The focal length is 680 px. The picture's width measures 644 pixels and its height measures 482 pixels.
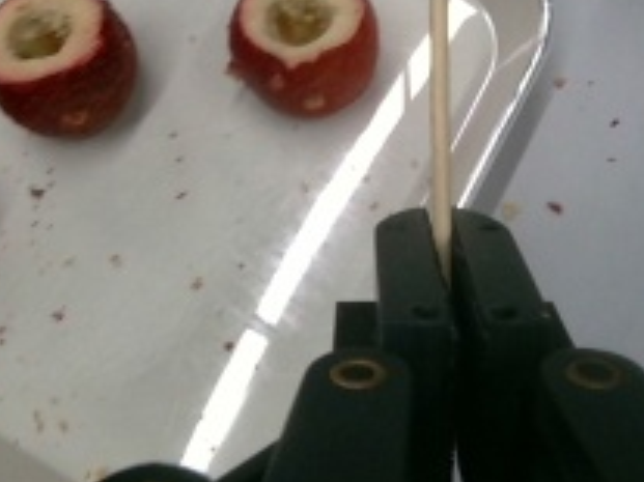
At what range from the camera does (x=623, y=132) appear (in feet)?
0.471

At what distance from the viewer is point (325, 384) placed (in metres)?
0.068

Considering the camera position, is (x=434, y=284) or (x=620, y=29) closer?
(x=434, y=284)

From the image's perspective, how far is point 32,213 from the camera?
14.8cm

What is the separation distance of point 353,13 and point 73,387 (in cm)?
9.2

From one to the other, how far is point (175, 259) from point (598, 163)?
0.304 ft

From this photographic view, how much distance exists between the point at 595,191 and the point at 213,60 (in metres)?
0.090

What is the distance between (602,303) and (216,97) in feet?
0.308

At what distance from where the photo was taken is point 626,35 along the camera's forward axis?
0.150 meters

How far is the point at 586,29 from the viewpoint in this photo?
0.496ft

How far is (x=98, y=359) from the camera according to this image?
0.138 m

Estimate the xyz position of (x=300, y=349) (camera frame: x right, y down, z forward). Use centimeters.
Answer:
(-0.4, 2.2, 13.5)

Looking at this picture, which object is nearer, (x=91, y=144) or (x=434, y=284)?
(x=434, y=284)

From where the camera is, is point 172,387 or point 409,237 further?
point 172,387

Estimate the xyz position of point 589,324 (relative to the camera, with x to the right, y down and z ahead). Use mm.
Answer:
(54, 17, 134)

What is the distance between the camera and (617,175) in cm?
14.1

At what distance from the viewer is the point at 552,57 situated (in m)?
0.150

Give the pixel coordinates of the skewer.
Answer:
(440,41)
